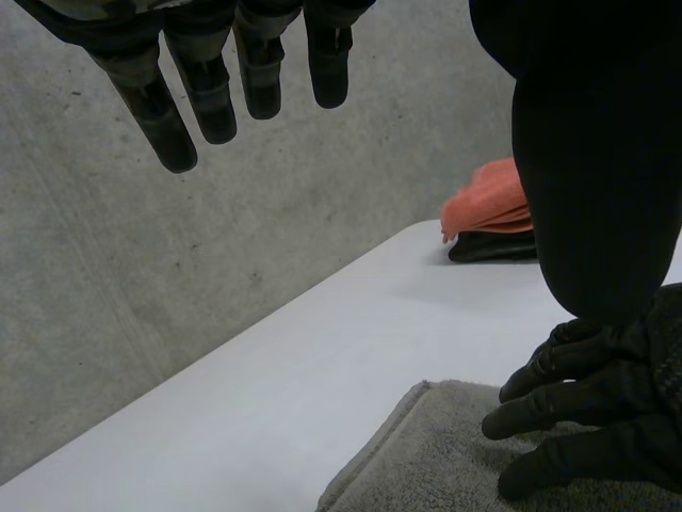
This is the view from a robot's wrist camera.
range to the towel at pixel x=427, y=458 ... 27.3 centimetres.
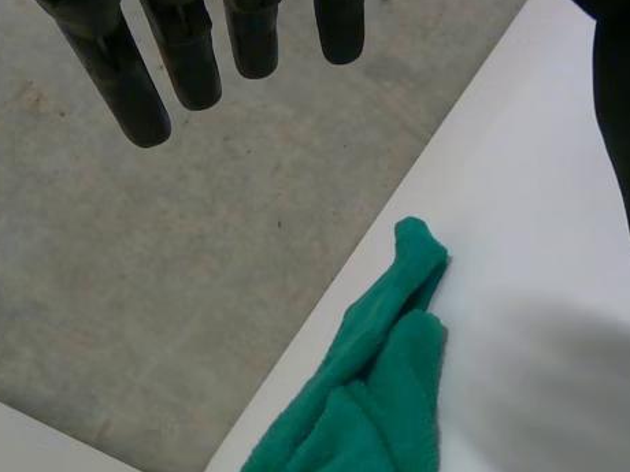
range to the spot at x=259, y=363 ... 70.7 centimetres.
